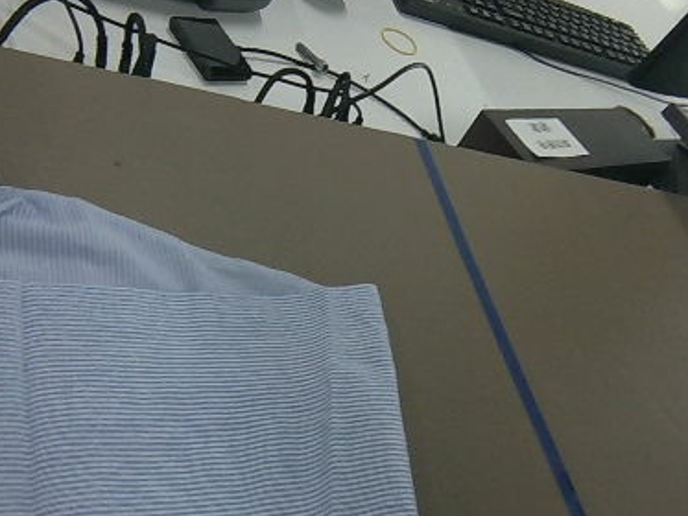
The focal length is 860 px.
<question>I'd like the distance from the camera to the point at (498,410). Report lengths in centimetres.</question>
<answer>Depth: 45.3 cm.</answer>
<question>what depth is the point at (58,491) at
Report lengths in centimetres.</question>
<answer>The camera is 31.6 cm from the point at (58,491).</answer>
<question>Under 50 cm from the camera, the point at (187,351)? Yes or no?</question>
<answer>yes</answer>
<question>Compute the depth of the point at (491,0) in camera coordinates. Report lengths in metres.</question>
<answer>I'd say 1.064 m.</answer>
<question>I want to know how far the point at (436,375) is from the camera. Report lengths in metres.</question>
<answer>It's 0.450 m away.</answer>
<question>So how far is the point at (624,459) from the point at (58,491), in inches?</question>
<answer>roughly 11.9 in</answer>
